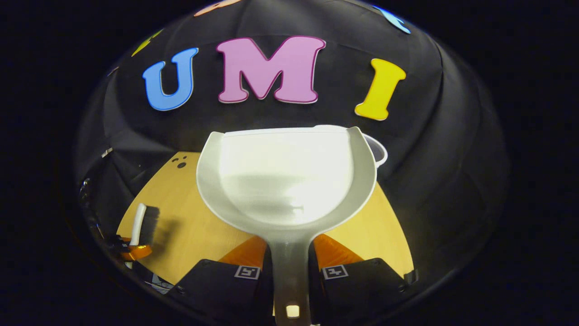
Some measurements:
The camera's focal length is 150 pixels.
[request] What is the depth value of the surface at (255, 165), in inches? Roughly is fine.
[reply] 7 inches.
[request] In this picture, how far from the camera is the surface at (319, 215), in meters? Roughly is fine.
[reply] 0.15 meters.
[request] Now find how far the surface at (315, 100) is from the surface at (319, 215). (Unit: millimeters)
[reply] 259 millimeters.
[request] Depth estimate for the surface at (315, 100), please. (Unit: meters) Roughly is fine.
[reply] 0.28 meters.
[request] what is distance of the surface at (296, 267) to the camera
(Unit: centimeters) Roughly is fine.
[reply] 8 centimeters.
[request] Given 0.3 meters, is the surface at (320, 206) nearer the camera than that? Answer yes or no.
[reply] Yes.
